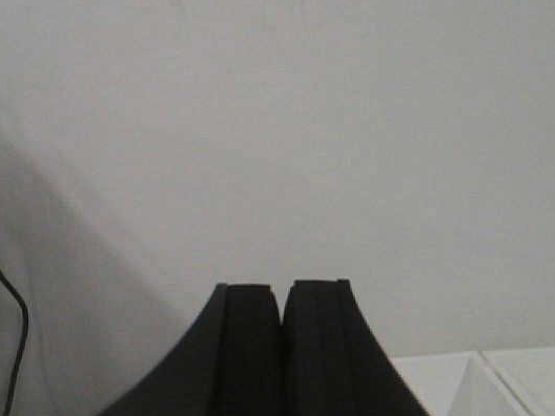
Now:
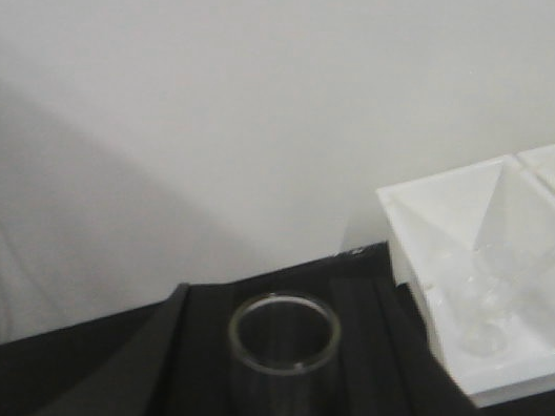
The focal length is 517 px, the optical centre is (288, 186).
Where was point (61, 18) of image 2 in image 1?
[149, 178]
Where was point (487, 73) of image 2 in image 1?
[463, 279]
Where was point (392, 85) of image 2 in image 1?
[387, 274]
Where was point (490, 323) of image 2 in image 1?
out of view
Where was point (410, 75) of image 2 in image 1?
[402, 269]
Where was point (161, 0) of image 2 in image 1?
[224, 179]
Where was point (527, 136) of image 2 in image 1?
[494, 338]
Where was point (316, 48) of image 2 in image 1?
[332, 234]
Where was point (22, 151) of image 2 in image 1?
[83, 271]
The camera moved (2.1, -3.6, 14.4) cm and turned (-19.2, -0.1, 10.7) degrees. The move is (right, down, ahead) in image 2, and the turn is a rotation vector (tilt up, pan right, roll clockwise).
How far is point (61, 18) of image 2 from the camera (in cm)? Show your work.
In image 1: (149, 178)
Lens distortion: small
With the camera's turn undone = (149, 178) rotated by (19.2, 0.1, -10.7) degrees = (126, 26)
Disparity in x = 126 - 61 = 65 px
Pixels from centre = 126 - 288 = -162 px
Depth = (focal length * move right - pixels from centre * move ahead) / disparity = (517 * 2.1 - (-162) * 14.4) / 65 = (1085.7 - (-2332.8)) / 65 = 3418.5 / 65 = 52.6 cm
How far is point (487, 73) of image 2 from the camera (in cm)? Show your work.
In image 1: (463, 279)
Lens distortion: small
With the camera's turn undone = (463, 279) rotated by (19.2, 0.1, -10.7) degrees = (463, 70)
Disparity in x = 463 - 487 = -24 px
Pixels from centre = 463 - 288 = 175 px
Depth = (focal length * move right - pixels from centre * move ahead) / disparity = (517 * 2.1 - 175 * 14.4) / (-24) = (1085.7 - 2520) / (-24) = -1434.3 / (-24) = 59.8 cm
